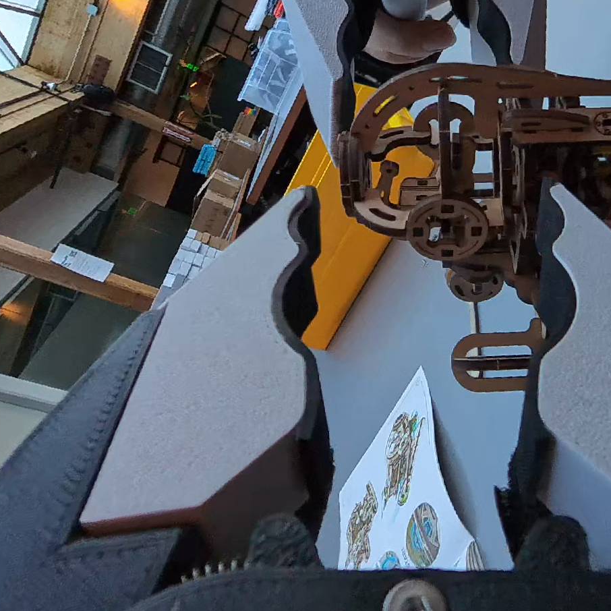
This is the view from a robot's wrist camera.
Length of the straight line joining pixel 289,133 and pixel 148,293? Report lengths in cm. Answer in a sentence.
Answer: Measured point to point, pixel 289,133 and pixel 148,293 are 362.9 cm apart.
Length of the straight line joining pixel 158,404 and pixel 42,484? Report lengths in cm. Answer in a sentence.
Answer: Measured point to point, pixel 158,404 and pixel 42,484 are 1.5 cm apart.
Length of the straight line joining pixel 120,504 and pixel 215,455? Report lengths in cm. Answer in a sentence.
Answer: Measured point to point, pixel 120,504 and pixel 215,455 are 1.1 cm apart.
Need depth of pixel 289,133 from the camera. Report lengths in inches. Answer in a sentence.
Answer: Pixel 289,133 is at a depth of 72.1 in.
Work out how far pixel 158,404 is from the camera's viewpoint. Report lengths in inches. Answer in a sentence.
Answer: Pixel 158,404 appears at a camera distance of 3.3 in.
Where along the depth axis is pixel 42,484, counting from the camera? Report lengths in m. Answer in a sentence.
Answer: From where the picture was taken, pixel 42,484 is about 0.078 m away.
